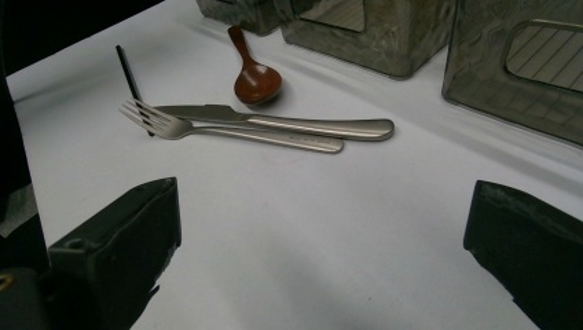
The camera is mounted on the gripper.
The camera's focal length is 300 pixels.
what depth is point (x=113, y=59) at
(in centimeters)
Close to 40.2 cm.

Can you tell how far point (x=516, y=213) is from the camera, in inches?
Around 2.6 in.

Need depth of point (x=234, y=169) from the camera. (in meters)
The camera is 0.213 m from point (x=234, y=169).

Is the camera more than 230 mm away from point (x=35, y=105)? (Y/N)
Y

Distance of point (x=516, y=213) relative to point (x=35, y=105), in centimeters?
Close to 48.4 cm.

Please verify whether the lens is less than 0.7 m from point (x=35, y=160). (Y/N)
Y

